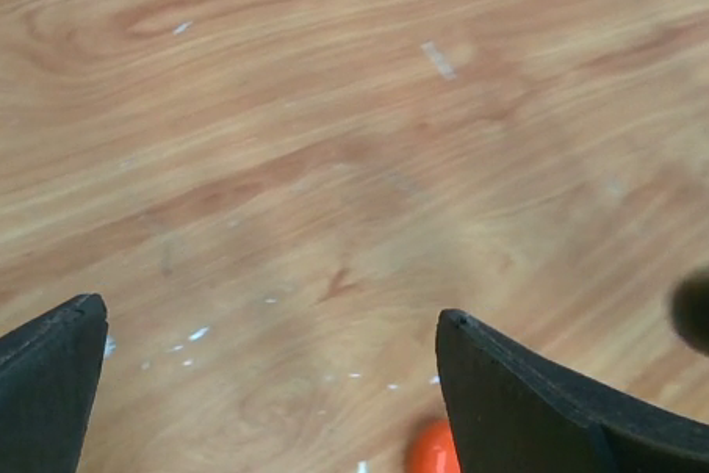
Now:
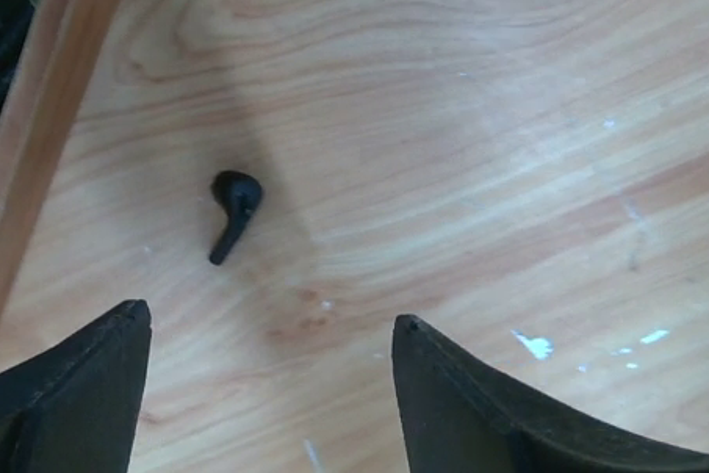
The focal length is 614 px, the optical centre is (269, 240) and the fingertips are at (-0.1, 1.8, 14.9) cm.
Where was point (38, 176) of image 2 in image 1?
out of view
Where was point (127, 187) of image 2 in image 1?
out of view
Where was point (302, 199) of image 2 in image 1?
out of view
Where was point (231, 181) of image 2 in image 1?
out of view
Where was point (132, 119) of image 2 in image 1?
out of view
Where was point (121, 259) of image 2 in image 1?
out of view
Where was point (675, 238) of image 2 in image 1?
[192, 249]
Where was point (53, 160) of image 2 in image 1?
out of view
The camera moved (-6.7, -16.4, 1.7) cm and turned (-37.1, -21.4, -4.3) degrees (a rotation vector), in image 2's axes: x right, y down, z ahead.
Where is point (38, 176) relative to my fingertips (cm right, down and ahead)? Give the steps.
Same point in image 1: out of view, so can't triangulate
Estimated depth ≈ 17.0 cm
Right of the camera = (x - centre x) × depth / focal length = (38 - 269) × 17.0 / 614 = -6.4 cm
Down from the camera = (y - centre y) × depth / focal length = (176 - 240) × 17.0 / 614 = -1.8 cm
Offset = (right, down, depth) - fingertips = (-6.4, -1.8, 17.0) - (-0.1, 1.8, 14.9) = (-6.3, -3.6, 2.1) cm
Between the fingers? no
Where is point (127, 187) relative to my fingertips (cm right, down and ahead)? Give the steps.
Same point in image 1: out of view, so can't triangulate
Estimated depth ≈ 19.4 cm
Right of the camera = (x - centre x) × depth / focal length = (127 - 269) × 19.4 / 614 = -4.5 cm
Down from the camera = (y - centre y) × depth / focal length = (187 - 240) × 19.4 / 614 = -1.7 cm
Offset = (right, down, depth) - fingertips = (-4.5, -1.7, 19.4) - (-0.1, 1.8, 14.9) = (-4.4, -3.5, 4.5) cm
Between the fingers? no
